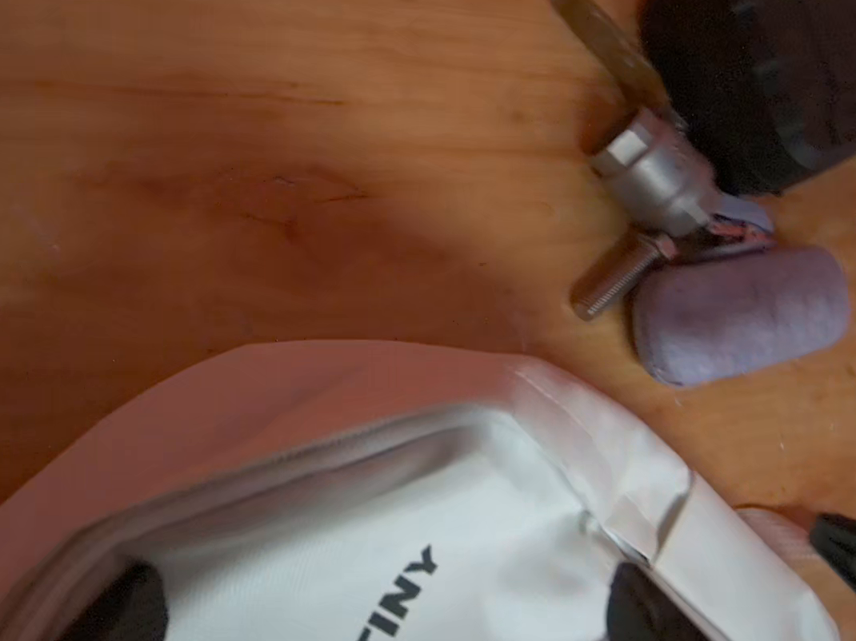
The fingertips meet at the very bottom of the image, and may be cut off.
- the bolt near [648, 249] left/right from fingers: 15.3 cm to the right
- the bolt near [648, 249] forward offset from the jaw tips along the approach axis: 21.4 cm
